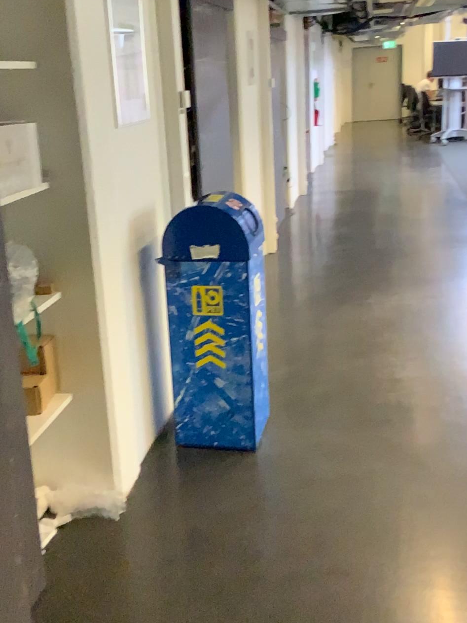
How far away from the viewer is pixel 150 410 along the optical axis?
3.72 meters

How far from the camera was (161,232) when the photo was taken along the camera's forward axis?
10.6 ft

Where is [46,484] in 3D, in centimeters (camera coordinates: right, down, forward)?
(-69, 64, 293)

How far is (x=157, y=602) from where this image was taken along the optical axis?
98.1 inches

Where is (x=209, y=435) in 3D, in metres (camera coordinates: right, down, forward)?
(-0.11, 0.54, 3.43)

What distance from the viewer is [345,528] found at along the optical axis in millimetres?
2842

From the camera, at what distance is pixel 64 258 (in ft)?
9.21

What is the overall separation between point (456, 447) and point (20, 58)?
91.7 inches

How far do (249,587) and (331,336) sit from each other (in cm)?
242

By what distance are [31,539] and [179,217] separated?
4.40 feet

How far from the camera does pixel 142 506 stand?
3039 millimetres

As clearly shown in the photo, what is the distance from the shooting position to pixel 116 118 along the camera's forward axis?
10.3 ft

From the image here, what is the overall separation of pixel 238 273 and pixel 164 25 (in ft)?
4.18

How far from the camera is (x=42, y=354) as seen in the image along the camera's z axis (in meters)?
2.83

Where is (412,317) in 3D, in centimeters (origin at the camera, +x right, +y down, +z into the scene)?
(113, 4, 501)

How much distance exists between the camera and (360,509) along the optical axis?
9.70 ft

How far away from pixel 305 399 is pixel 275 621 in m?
1.65

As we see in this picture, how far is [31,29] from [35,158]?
426 mm
